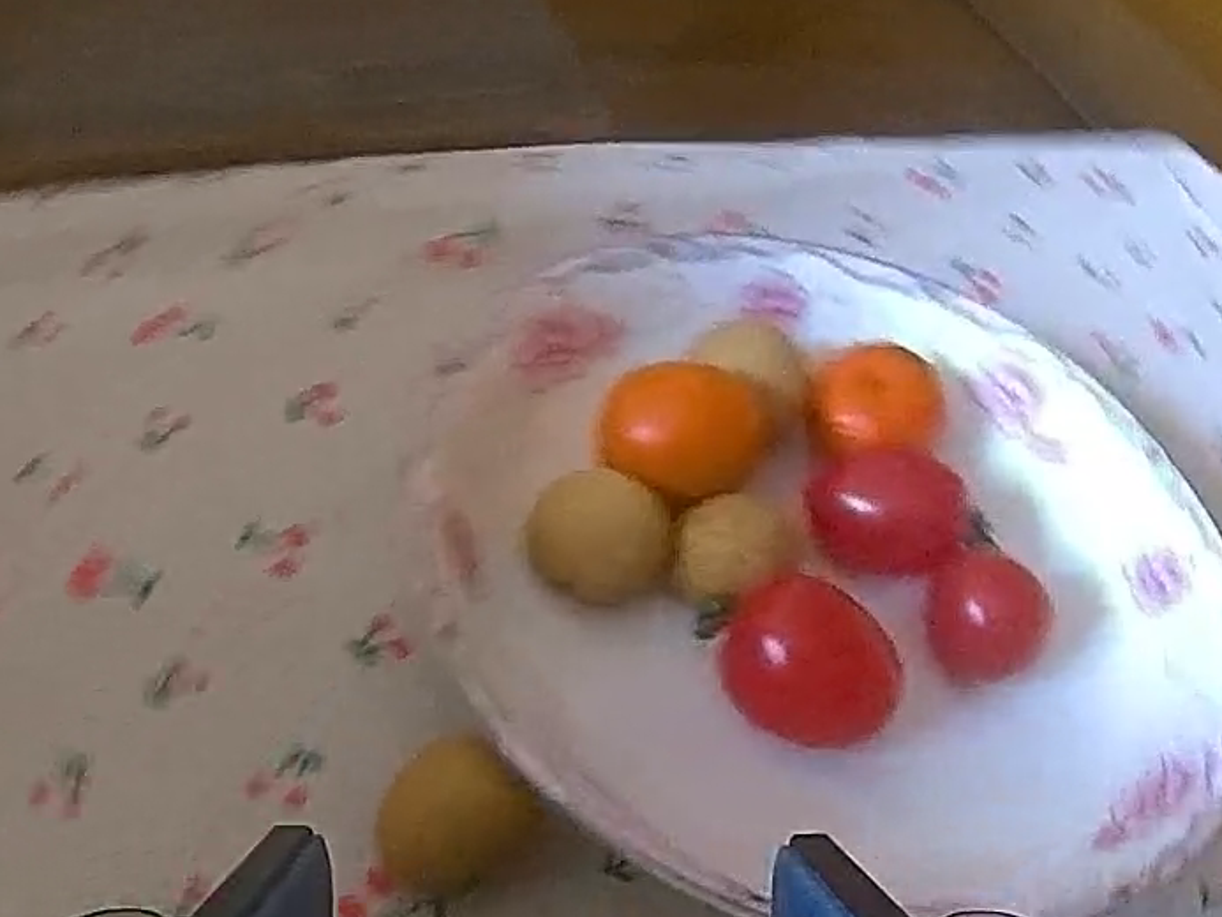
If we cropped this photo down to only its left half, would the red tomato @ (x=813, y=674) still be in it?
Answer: no
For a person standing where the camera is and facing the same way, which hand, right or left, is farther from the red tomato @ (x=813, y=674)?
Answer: left
